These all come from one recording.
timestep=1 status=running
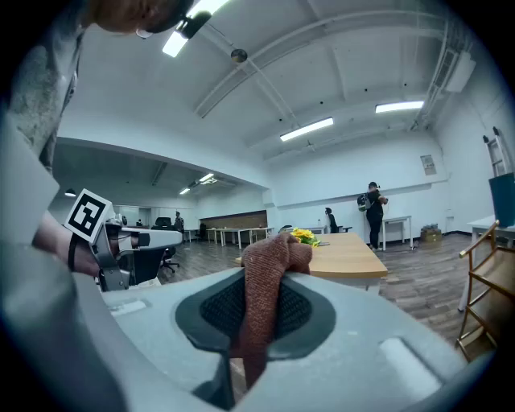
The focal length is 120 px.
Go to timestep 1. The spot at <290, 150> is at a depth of 3.55 m.
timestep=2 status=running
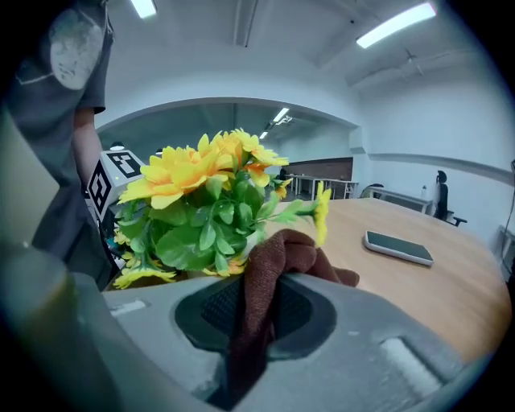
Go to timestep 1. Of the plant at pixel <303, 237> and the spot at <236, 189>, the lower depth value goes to the plant at pixel <303, 237>.
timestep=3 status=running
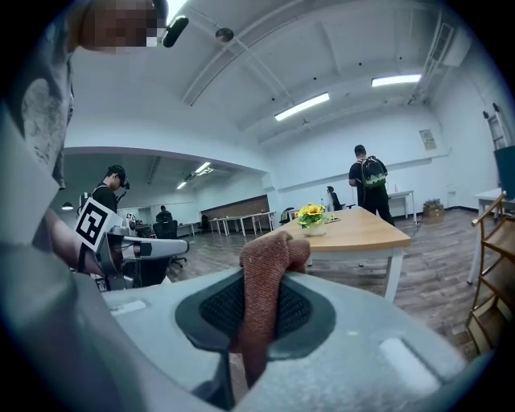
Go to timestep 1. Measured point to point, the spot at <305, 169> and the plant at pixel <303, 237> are 3.55 m apart.
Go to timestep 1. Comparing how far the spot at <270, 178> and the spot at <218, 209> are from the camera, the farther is the spot at <218, 209>.
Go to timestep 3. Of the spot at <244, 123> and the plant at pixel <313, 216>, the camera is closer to the plant at pixel <313, 216>.
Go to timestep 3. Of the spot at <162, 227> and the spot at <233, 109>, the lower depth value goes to the spot at <162, 227>.
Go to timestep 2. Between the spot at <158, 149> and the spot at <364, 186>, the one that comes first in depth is the spot at <364, 186>.
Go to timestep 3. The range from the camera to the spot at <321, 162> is 3.25 m.
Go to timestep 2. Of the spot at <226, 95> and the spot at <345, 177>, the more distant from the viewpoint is the spot at <345, 177>.
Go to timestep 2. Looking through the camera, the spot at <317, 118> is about 3.53 m away.
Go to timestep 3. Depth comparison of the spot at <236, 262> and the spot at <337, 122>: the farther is the spot at <337, 122>.
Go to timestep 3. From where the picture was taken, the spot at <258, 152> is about 3.74 m away.
